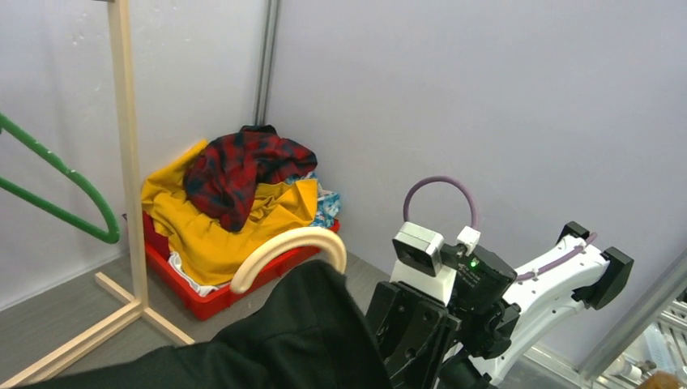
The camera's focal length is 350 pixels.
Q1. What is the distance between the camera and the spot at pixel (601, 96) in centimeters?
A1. 40.6

